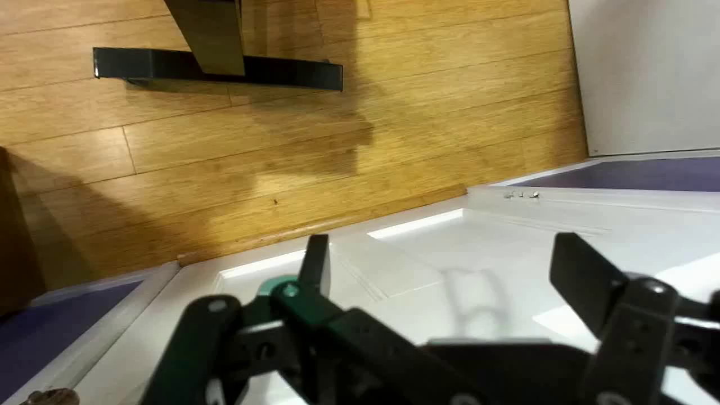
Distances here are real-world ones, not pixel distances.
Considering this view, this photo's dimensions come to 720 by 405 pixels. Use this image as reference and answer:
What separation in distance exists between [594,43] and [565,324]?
135.1 cm

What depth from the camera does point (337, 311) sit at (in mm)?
104

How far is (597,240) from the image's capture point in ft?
2.08

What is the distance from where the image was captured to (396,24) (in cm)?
132.7

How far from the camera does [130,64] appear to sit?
1.06 metres

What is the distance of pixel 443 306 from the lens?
1.642 ft

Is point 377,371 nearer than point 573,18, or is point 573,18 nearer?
point 377,371

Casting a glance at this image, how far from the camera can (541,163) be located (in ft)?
4.95

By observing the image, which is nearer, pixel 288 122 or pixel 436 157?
pixel 288 122

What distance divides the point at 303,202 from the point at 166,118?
17.99 inches

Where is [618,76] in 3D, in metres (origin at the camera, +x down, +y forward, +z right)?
(-0.419, 1.342, 0.830)

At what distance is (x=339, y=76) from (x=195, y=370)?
1.16m

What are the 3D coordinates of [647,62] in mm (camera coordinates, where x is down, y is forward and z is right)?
(-425, 1226, 845)

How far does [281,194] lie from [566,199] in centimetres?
78.8

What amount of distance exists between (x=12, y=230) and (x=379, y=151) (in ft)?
3.35

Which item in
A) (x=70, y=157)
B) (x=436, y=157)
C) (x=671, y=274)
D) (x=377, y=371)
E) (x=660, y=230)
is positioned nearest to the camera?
(x=377, y=371)

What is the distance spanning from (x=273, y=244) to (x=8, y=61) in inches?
33.18

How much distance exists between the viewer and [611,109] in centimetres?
140.0

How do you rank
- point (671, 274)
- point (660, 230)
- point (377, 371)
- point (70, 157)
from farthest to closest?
1. point (70, 157)
2. point (660, 230)
3. point (671, 274)
4. point (377, 371)

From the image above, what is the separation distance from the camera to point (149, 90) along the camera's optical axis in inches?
45.84

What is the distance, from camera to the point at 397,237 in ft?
3.38

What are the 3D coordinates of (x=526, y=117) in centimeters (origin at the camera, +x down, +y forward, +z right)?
(-31.5, 147.8, 58.5)

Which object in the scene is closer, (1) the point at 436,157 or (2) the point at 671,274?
(2) the point at 671,274
